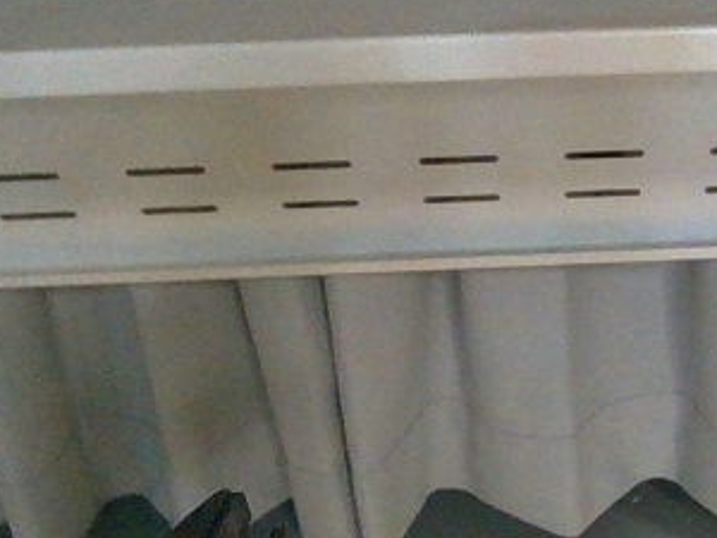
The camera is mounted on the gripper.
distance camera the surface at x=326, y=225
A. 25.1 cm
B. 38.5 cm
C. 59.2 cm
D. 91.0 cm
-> C
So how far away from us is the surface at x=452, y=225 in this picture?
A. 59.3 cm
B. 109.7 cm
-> A
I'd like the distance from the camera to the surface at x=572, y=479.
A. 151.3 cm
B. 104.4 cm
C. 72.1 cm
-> C
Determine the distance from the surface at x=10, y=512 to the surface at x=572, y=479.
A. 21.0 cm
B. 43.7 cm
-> B
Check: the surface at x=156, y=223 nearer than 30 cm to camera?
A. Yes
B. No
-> B
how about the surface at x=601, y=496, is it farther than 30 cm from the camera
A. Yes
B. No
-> A
